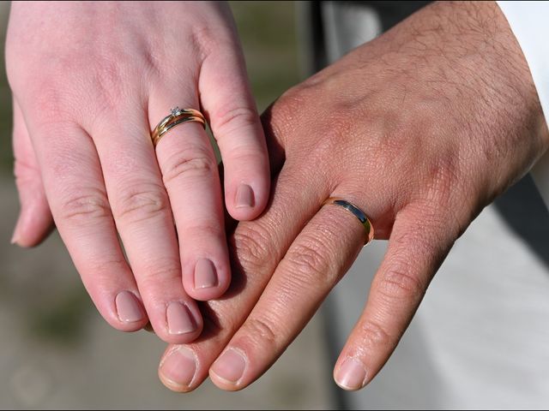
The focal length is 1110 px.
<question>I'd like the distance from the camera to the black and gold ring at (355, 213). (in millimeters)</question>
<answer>around 362 millimeters</answer>
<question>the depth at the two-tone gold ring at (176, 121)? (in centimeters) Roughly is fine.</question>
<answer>around 39 centimeters</answer>
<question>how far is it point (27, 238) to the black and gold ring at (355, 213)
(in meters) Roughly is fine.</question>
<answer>around 0.16 meters</answer>
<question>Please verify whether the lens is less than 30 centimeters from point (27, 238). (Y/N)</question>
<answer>N</answer>
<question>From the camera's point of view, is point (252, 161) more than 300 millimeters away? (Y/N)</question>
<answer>Y</answer>
